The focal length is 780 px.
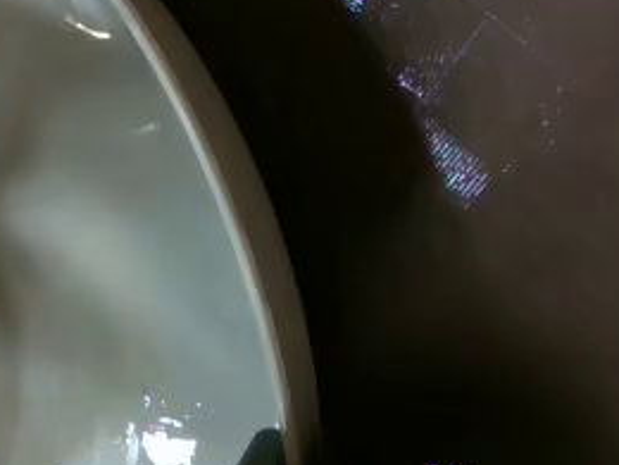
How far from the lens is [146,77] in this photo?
105 millimetres

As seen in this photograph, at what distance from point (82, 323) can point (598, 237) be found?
78mm

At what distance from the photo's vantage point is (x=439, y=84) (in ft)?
0.300

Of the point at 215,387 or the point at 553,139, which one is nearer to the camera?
the point at 553,139

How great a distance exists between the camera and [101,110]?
0.110 meters

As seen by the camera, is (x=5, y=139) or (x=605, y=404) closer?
(x=605, y=404)

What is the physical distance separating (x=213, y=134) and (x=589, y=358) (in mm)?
53

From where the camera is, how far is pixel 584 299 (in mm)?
89

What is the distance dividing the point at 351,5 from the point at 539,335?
46mm

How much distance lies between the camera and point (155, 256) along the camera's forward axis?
0.365 ft

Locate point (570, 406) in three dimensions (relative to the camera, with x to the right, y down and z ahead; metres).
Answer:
(0.031, 0.020, 0.093)

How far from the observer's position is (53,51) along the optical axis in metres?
0.112

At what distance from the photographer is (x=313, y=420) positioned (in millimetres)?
96

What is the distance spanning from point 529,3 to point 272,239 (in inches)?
1.72

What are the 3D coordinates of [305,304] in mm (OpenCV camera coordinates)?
(-1, 10, 108)

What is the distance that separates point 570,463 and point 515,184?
34 millimetres

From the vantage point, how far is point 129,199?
0.111 metres

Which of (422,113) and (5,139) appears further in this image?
(5,139)

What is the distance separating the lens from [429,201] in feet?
0.314

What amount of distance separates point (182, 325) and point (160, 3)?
0.046 meters

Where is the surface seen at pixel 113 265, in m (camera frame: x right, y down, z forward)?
(-0.029, 0.005, 0.116)
